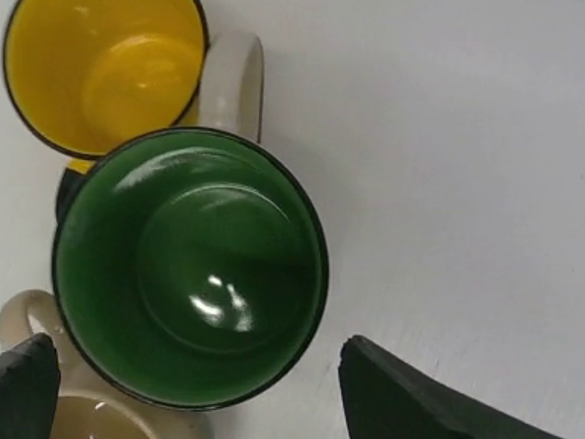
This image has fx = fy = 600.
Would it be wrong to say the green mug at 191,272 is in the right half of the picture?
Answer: yes
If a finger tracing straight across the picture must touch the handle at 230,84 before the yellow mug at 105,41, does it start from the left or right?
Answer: right
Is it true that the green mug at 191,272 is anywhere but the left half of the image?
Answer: no
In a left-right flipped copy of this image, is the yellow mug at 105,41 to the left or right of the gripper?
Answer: right
